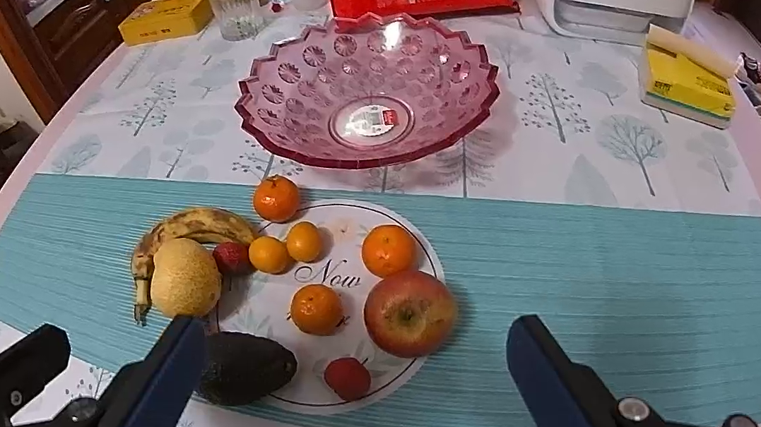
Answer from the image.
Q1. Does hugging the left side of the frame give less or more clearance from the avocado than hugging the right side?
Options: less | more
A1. less

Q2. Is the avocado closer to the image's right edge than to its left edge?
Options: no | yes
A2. no

